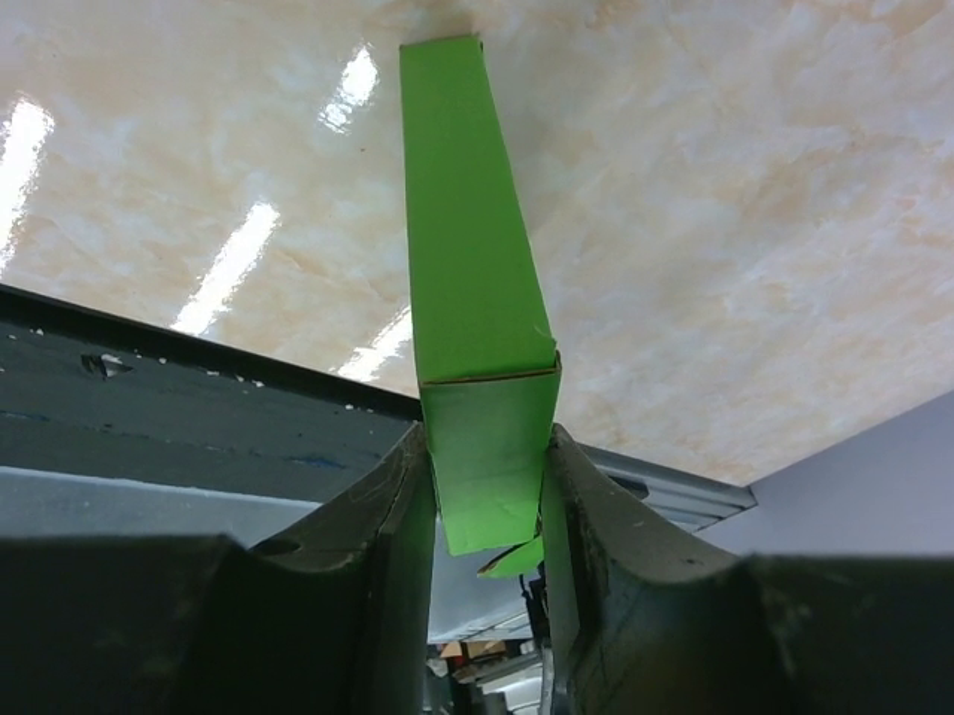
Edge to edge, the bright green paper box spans 0.025 m.
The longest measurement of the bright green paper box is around 0.144 m.
